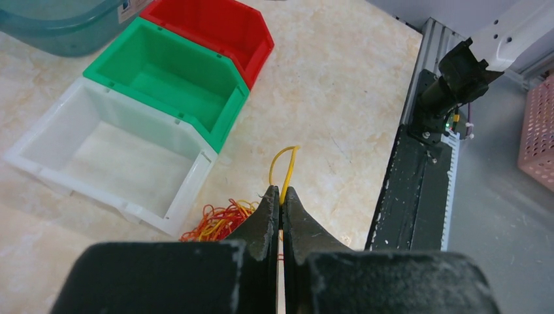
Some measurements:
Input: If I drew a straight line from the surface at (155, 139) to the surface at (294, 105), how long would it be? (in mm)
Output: 235 millimetres
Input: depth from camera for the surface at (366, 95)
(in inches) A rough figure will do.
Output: 22 inches
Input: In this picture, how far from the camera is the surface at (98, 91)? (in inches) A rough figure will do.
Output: 13 inches
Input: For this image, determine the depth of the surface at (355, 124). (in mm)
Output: 520 millimetres
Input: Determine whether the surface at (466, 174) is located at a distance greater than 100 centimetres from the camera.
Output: no
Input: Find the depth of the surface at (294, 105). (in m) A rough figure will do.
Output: 0.50 metres
